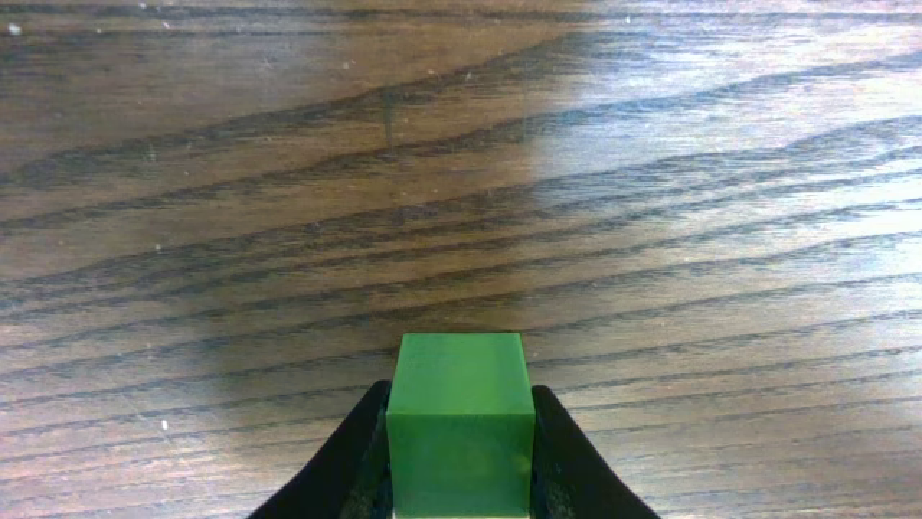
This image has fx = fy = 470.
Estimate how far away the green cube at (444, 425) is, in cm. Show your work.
Real size: about 2.6 cm
Edge pixels: (386, 426), (533, 424)
Size in the image = sqrt((533 - 386)^2 + (426 - 424)^2) = 147 px
Distance from the camera = focal length * real size / size in the image = 470 * 2.6 / 147 = 8.3 cm
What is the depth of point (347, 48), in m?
0.08
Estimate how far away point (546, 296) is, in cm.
10.2
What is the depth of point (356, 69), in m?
0.08
